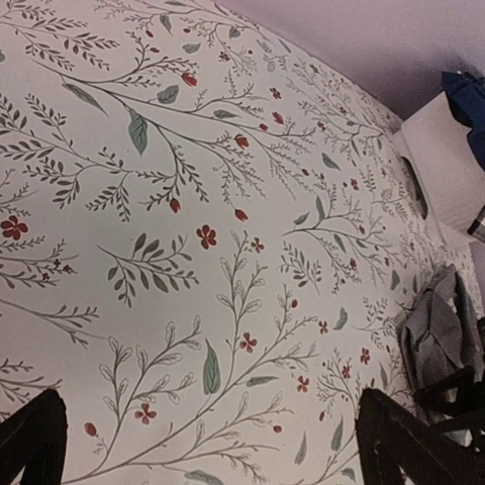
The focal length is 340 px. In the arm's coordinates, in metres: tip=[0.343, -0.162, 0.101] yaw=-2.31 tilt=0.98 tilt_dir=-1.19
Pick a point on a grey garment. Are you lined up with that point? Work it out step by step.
Grey garment: at (439, 337)
Where the gripper would land, going straight down: (112, 392)
Offset right in the picture ≈ 0.415 m
Offset up in the picture ≈ 0.037 m
Picture right, in the arm's axes = (cos(yaw), sin(yaw)) = (cos(-2.31), sin(-2.31)) = (-0.674, -0.739)
Picture up, in the arm's axes = (-sin(yaw), cos(yaw)) = (0.739, -0.674)
Move = offset right × picture right + offset up × picture up = 0.415 × (-0.674, -0.739) + 0.037 × (0.739, -0.674) = (-0.252, -0.332) m
Target = tip + move = (0.343, -0.162) + (-0.252, -0.332) = (0.091, -0.494) m
Length of the move = √((-0.252)² + (-0.332)²) = 0.417 m
Lined up (within 0.02 m)? 0.417 ≥ 0.02, so no
